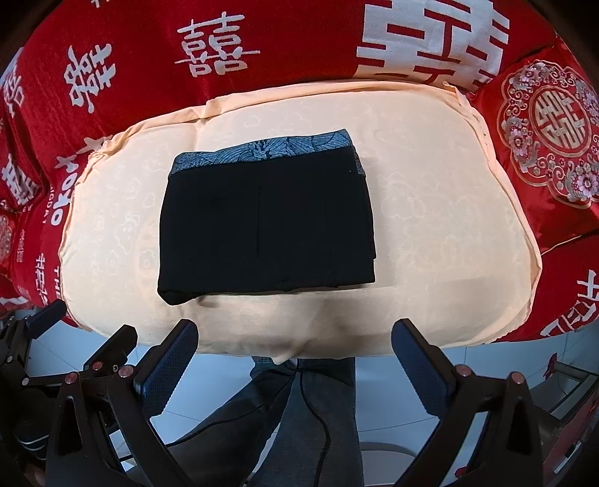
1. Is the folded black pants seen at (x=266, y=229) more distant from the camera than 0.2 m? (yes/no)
Yes
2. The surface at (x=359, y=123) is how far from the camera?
Approx. 0.358 m
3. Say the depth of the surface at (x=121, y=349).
Approx. 0.112 m
